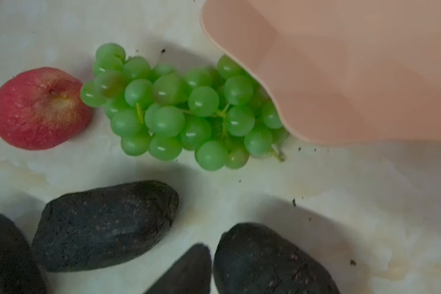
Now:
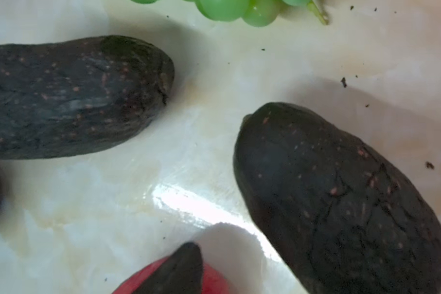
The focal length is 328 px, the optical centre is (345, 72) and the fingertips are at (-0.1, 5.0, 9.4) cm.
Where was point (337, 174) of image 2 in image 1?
[274, 272]
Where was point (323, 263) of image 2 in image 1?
out of view
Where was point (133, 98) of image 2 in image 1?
[151, 225]
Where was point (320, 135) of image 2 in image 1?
[267, 245]
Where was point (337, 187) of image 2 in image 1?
[273, 281]
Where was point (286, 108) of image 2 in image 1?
[248, 227]
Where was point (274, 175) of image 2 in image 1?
[236, 274]
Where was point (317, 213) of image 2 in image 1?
out of view
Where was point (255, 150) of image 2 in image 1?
[226, 257]
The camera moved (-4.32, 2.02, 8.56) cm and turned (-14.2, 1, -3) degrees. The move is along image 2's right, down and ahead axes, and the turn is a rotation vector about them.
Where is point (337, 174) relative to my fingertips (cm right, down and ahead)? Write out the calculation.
Same point in image 1: (274, 272)
Lens distortion: small
Corrected for the turn = (274, 272) rotated by (14.2, -1, 3) degrees = (268, 170)
Shift in x = 268 - 337 = -69 px
Pixels from centre = 268 - 345 = -77 px
Depth = (focal length * move right - pixels from centre * move ahead) / shift = (328 * (-4.32) - (-77) * 8.56) / (-69) = (-1416.96 - (-659.12)) / (-69) = -757.84 / (-69) = 11.0 cm
Right of the camera: about -0.3 cm
Down from the camera: about 3.2 cm
From the fingertips = (right, down, depth) - fingertips = (-0.3, 3.2, 11.0) - (-0.1, 5.0, 9.4) = (-0.2, -1.8, 1.6) cm
Between the fingers? no
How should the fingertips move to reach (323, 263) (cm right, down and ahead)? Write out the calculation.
Same point in image 1: out of view, so can't triangulate
Depth: about 10.7 cm
Right of the camera: about -0.7 cm
Down from the camera: about 5.8 cm
From the fingertips = (right, down, depth) - fingertips = (-0.7, 5.8, 10.7) - (-0.1, 5.0, 9.4) = (-0.6, 0.8, 1.3) cm
Between the fingers? maybe
